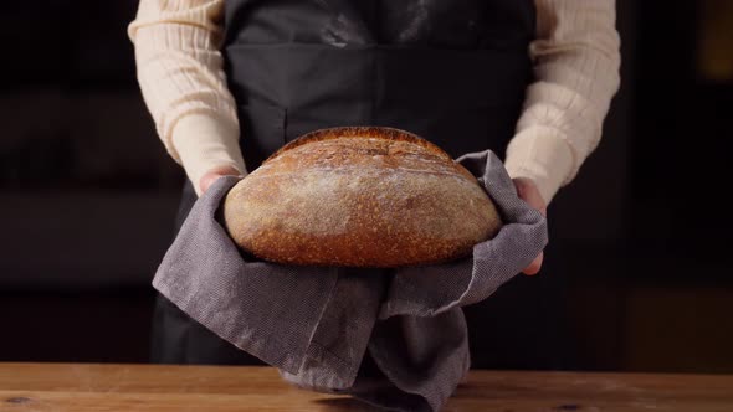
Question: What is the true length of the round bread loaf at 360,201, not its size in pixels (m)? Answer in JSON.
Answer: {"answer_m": 0.25}

